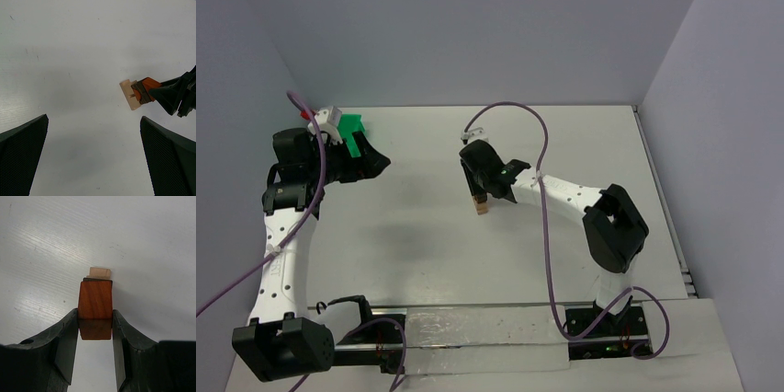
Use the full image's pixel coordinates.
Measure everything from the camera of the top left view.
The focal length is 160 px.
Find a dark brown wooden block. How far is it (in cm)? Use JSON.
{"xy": [140, 92], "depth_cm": 42.0}
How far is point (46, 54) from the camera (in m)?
0.402
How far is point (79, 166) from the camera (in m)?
0.392
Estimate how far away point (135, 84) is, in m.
0.422
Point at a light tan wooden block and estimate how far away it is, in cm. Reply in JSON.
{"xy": [129, 94], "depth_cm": 46.1}
